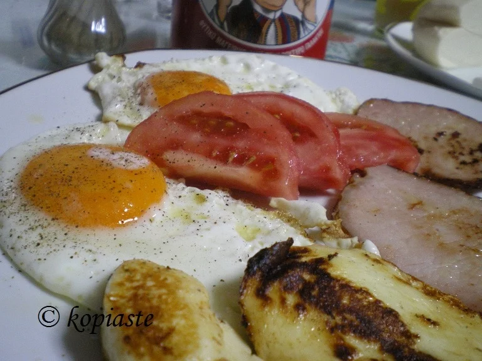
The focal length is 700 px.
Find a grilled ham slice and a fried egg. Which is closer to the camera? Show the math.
Grilled ham slice: at (419, 228), depth: about 23.1 cm
Fried egg: at (199, 77), depth: about 27.2 cm
Compare the depths: 23.1 < 27.2
Answer: grilled ham slice
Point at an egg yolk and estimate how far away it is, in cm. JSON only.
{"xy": [93, 184], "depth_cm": 21.0}
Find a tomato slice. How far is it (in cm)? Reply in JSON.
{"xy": [220, 144], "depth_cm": 23.5}
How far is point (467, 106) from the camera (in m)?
0.303
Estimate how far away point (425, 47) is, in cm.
35.5
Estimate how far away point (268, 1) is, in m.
0.300
